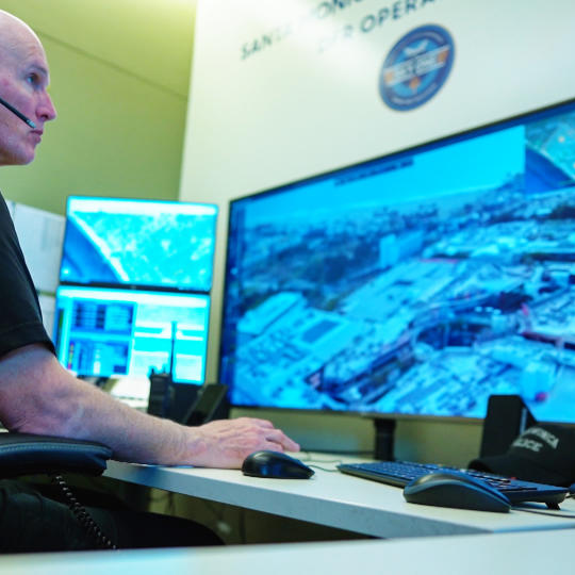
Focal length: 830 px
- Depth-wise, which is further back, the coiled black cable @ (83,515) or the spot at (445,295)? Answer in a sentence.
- Seen from the camera, of the coiled black cable @ (83,515) and the spot at (445,295) the further one is the spot at (445,295).
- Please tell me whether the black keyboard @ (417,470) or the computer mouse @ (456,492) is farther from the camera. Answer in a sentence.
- Measured from the camera, the farther of the black keyboard @ (417,470) and the computer mouse @ (456,492) is the black keyboard.
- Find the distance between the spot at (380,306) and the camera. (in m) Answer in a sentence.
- The spot at (380,306) has a depth from the camera of 1.92 metres.
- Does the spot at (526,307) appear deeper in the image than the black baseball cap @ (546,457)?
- yes
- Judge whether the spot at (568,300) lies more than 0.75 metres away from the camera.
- yes
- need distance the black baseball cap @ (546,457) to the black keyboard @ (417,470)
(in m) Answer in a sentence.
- Taking depth into account, the black baseball cap @ (546,457) and the black keyboard @ (417,470) are 0.31 metres apart.
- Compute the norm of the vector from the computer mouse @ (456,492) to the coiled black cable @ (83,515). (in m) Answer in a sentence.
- The actual distance between the computer mouse @ (456,492) and the coiled black cable @ (83,515) is close to 0.53 metres.
